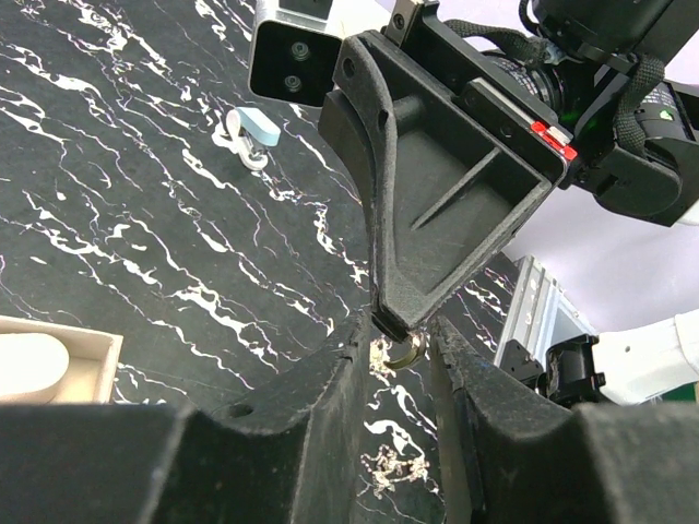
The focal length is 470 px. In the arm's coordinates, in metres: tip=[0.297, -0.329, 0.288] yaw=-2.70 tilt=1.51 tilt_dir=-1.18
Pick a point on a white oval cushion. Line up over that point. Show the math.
White oval cushion: pixel (7, 366)
Going straight down, the gripper lands at: (397, 322)
Error right in the image: about -0.098 m
Error up in the image: about 0.023 m (measured in the arm's xy plane; from this camera angle, the point appears below the landing spot)
Image right, in the arm's axes = (cos(yaw), sin(yaw)) = (cos(-2.70), sin(-2.70)) = (-0.904, -0.427)
Image up, in the arm's axes = (-sin(yaw), cos(yaw)) = (0.427, -0.904)
Move = error right * image right + error up * image up = -0.098 * (-0.904, -0.427) + 0.023 * (0.427, -0.904) = (0.098, 0.021) m
New position = tip + move = (0.297, -0.329) + (0.098, 0.021) = (0.395, -0.308) m
Length of the move = sqrt(0.098^2 + 0.021^2) = 0.100 m
Lined up already (within 0.02 m)? 0.100 >= 0.02, so no
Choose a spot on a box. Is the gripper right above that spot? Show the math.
Box: pixel (94, 346)
Going straight down, the gripper lands at: (397, 322)
Error right in the image: about -0.065 m
Error up in the image: about 0.046 m (measured in the arm's xy plane; from this camera angle, the point appears below the landing spot)
Image right, in the arm's axes = (cos(yaw), sin(yaw)) = (cos(-2.70), sin(-2.70)) = (-0.904, -0.427)
Image up, in the arm's axes = (-sin(yaw), cos(yaw)) = (0.427, -0.904)
Move = error right * image right + error up * image up = -0.065 * (-0.904, -0.427) + 0.046 * (0.427, -0.904) = (0.078, -0.014) m
New position = tip + move = (0.297, -0.329) + (0.078, -0.014) = (0.375, -0.343) m
Length of the move = sqrt(0.078^2 + (-0.014)^2) = 0.079 m
Lined up (within 0.02 m)? 0.079 >= 0.02, so no
